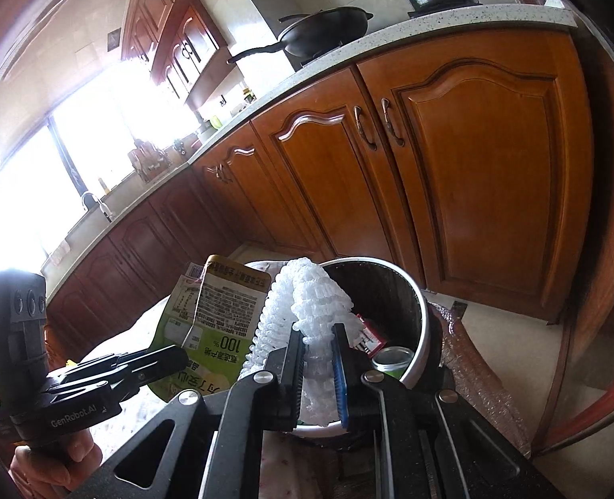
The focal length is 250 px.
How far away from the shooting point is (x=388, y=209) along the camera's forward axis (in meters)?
0.628

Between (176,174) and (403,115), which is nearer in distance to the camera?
(403,115)

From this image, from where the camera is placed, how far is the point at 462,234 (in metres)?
0.506

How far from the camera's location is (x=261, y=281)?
7.49 inches

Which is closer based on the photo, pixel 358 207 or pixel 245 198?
pixel 358 207

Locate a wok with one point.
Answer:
(321, 27)

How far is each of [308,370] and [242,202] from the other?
1239mm

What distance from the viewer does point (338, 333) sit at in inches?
3.88

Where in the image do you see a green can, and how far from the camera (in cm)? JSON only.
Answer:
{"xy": [391, 359], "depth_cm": 23.4}

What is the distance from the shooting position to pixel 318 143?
63.8 centimetres

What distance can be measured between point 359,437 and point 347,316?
138 millimetres

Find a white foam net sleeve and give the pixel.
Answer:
(305, 299)

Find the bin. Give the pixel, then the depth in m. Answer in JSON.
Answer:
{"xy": [423, 323], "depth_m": 0.175}

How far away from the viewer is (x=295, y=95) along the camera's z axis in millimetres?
555

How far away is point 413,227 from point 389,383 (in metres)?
0.612

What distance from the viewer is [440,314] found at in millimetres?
487

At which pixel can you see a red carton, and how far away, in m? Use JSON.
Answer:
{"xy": [369, 337], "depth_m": 0.253}

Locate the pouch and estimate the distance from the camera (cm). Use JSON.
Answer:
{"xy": [214, 316], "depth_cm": 17.0}

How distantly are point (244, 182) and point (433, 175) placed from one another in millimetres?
845

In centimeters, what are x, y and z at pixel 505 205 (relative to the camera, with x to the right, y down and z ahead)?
(40.3, -9.8, 37.7)

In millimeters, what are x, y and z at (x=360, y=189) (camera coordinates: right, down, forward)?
(146, -165, 652)

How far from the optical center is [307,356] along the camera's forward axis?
0.332 ft

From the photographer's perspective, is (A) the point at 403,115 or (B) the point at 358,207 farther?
(B) the point at 358,207
